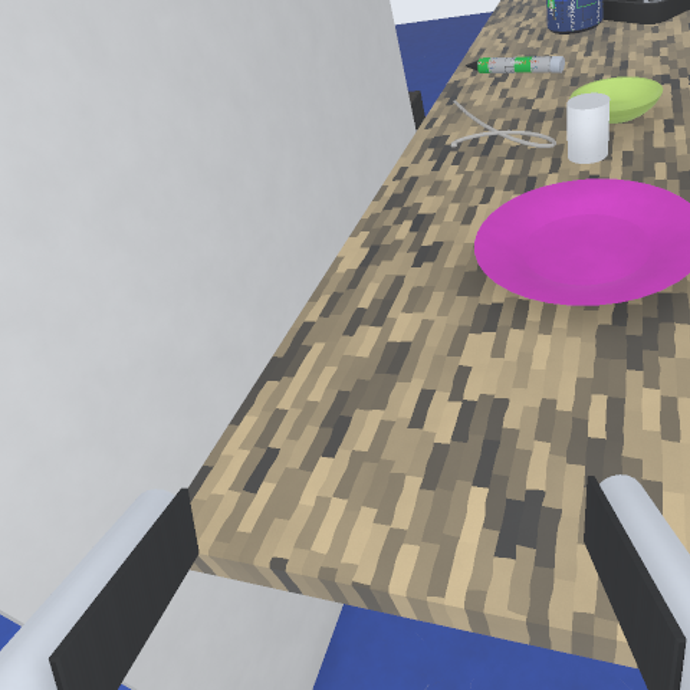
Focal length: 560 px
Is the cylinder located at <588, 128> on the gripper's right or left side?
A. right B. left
A.
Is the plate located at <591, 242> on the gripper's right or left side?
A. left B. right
B.
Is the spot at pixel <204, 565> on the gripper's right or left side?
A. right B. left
B.
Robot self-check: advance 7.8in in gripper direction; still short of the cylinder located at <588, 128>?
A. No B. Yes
B.
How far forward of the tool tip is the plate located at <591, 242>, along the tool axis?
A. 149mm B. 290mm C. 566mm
B.
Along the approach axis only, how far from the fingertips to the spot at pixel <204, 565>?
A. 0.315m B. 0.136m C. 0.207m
B.
